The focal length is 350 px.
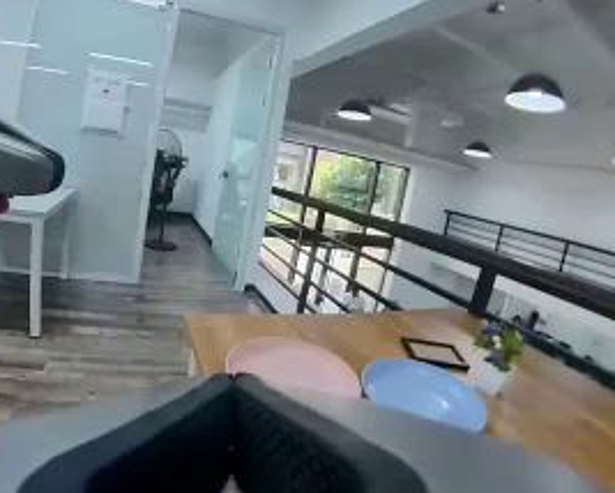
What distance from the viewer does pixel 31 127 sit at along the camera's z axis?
1.90 metres

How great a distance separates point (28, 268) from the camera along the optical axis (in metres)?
2.15

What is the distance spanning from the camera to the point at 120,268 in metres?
2.55

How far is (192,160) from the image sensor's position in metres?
4.63

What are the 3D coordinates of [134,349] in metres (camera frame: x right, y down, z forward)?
(-0.965, 0.612, 1.802)

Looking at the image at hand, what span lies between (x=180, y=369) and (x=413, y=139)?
4.77 meters

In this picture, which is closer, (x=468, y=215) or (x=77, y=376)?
(x=77, y=376)

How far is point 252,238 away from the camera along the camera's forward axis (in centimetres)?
307.8

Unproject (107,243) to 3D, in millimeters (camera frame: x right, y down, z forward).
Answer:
(-1565, -4, 2435)

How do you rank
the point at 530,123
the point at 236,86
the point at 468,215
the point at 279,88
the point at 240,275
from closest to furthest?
the point at 279,88, the point at 240,275, the point at 236,86, the point at 530,123, the point at 468,215

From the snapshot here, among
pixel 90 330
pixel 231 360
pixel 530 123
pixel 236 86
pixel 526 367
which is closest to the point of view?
pixel 231 360

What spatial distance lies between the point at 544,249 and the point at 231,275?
503.1 centimetres

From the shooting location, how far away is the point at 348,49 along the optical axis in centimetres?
220.9

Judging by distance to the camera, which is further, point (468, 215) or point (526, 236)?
point (468, 215)

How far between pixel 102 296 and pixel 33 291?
77.7 centimetres

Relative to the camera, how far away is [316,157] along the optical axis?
18.887 feet

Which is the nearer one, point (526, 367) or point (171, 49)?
point (526, 367)

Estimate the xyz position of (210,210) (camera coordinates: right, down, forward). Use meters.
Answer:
(-1.205, -0.443, 4.213)

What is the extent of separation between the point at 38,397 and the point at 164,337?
0.87 metres

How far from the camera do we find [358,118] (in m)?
4.63

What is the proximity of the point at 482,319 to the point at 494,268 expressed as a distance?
0.618 ft

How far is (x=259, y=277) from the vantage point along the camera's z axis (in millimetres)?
3245

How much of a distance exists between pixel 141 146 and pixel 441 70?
439.9 centimetres
